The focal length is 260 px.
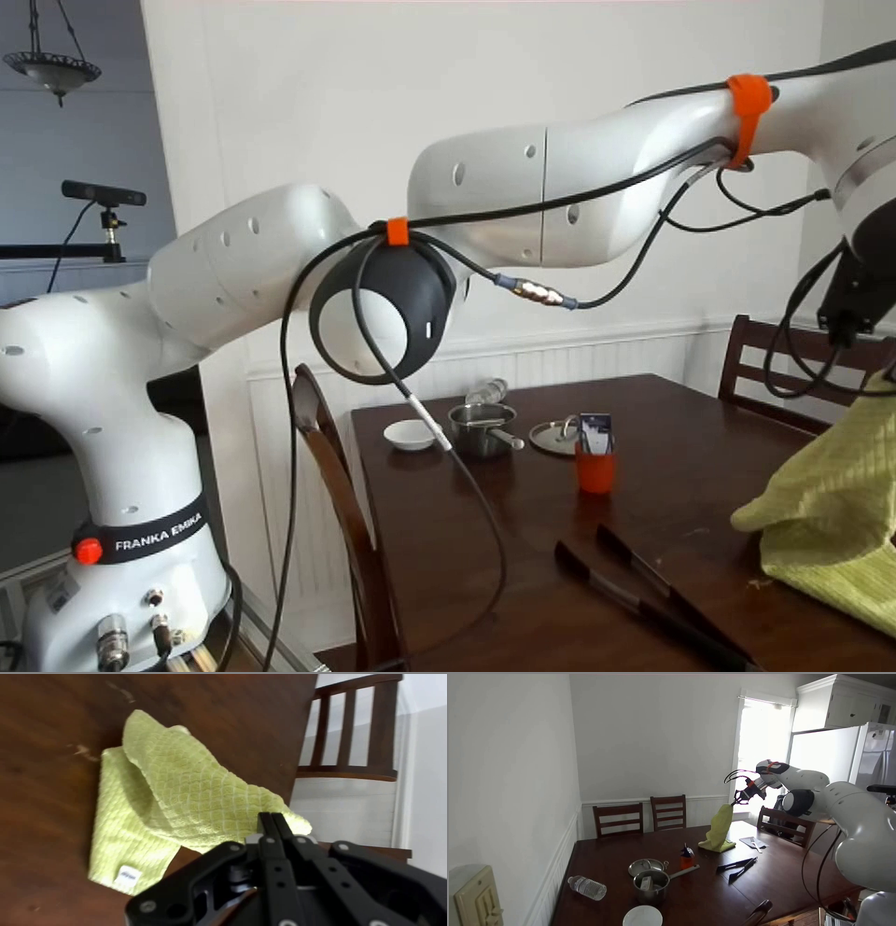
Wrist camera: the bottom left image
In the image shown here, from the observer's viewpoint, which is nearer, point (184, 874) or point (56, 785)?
point (184, 874)

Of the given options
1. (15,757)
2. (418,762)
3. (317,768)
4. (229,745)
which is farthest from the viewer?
(418,762)

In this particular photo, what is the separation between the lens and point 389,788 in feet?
4.547

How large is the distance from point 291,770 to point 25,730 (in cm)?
59.9

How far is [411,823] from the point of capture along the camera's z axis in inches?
49.33

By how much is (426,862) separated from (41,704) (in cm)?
149.2

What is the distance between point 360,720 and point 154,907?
53.55 inches

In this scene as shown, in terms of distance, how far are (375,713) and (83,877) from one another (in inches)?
45.37

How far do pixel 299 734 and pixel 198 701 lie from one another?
378 millimetres

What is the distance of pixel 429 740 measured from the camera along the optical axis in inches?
50.63

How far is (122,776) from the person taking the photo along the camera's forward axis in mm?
362

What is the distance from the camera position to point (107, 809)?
1.183 feet

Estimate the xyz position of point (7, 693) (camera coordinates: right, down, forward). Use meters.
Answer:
(-0.265, -0.131, 0.313)

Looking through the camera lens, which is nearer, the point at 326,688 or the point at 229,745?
the point at 229,745

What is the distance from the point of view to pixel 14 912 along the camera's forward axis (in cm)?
30.9

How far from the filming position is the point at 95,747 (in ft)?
1.237

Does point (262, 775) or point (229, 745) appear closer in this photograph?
point (229, 745)

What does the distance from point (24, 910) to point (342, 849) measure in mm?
376

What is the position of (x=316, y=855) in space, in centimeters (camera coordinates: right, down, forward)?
(4.0, 2.4, 11.4)

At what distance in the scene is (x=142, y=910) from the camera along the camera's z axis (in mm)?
83

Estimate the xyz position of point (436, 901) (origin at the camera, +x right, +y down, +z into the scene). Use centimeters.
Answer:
(7.3, 3.4, 8.8)

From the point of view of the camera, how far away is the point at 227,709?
568 mm

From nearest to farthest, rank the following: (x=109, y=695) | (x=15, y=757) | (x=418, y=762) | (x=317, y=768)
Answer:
(x=15, y=757) → (x=109, y=695) → (x=317, y=768) → (x=418, y=762)
